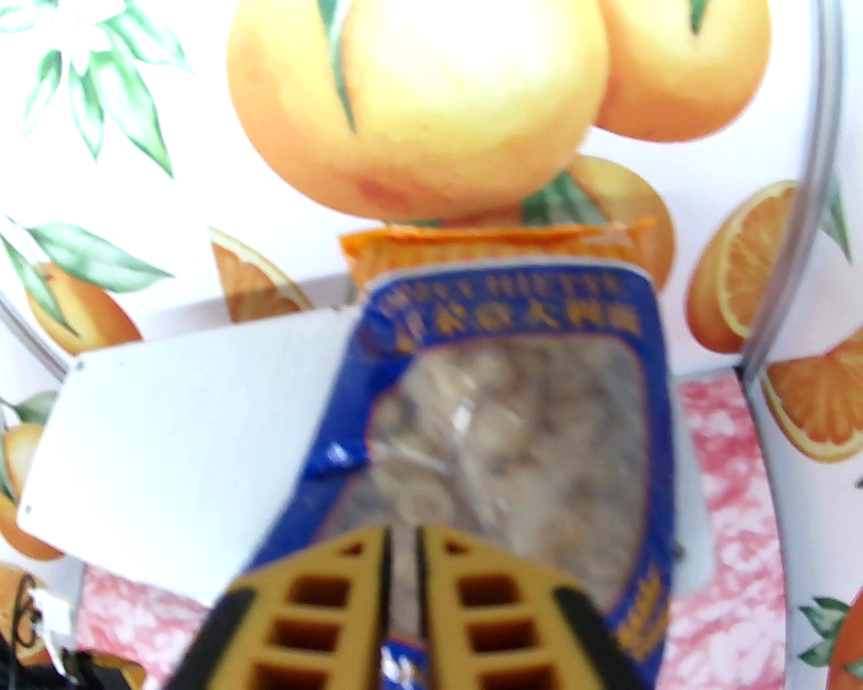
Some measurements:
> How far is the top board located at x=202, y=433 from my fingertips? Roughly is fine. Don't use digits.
twenty-two centimetres
